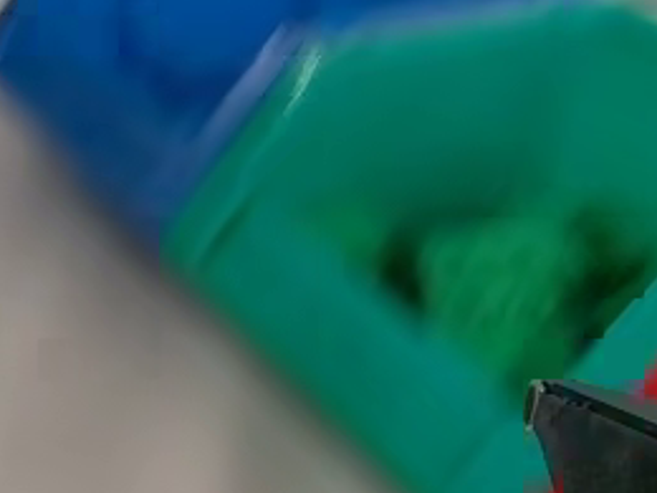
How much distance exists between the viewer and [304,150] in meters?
0.273

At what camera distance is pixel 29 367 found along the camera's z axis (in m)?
0.264

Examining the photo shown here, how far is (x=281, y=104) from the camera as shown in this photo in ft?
0.869

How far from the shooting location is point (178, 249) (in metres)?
0.271

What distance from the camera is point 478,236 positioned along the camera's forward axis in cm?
27.7

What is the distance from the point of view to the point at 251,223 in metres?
0.263

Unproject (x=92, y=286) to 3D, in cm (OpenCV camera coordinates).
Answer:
(-7.2, 1.2, 29.8)

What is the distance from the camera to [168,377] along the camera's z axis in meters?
0.270

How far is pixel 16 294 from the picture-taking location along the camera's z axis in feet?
0.952

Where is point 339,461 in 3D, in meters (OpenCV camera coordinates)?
(0.003, 0.055, 0.256)

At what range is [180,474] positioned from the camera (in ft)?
0.792

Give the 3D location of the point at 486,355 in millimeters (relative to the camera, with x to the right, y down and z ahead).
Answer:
(37, 27, 252)
